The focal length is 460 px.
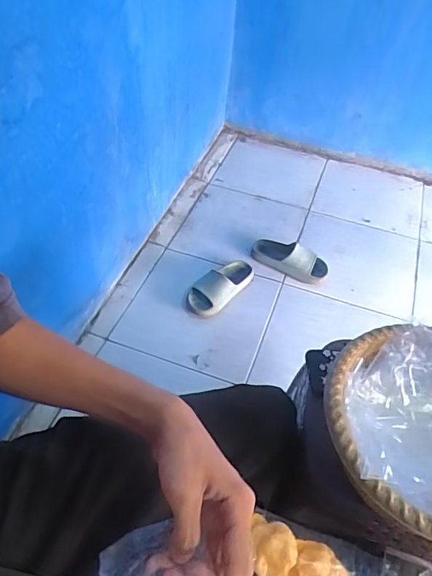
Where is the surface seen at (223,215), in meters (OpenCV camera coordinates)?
(0.027, -0.258, 1.639)

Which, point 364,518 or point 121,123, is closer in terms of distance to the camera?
point 364,518

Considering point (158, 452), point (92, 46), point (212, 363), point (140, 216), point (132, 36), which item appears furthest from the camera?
point (140, 216)

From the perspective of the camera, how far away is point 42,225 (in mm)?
952

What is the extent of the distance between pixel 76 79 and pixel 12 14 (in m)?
0.221

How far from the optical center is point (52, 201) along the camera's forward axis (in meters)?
0.954

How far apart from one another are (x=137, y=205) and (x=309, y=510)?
1051mm

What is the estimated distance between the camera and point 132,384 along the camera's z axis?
1.344 feet

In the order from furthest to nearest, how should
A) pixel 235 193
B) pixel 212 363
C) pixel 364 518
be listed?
pixel 235 193 → pixel 212 363 → pixel 364 518

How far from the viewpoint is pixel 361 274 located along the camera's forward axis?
152.1cm

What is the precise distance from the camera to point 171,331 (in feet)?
4.376

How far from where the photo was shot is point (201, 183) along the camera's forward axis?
169.6 centimetres

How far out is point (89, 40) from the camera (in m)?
0.901

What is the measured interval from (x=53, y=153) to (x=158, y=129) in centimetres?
62.1

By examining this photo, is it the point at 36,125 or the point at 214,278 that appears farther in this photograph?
the point at 214,278

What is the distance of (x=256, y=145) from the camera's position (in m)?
1.972

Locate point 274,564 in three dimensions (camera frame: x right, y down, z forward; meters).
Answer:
(0.066, 0.312, 0.520)

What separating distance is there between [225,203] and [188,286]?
0.427m

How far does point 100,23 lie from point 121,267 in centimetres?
69.0

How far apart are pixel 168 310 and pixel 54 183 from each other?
553 mm

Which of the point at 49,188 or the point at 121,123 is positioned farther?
the point at 121,123

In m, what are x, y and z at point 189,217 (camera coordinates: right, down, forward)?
(-0.093, -0.245, 1.605)

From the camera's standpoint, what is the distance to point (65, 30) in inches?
32.70
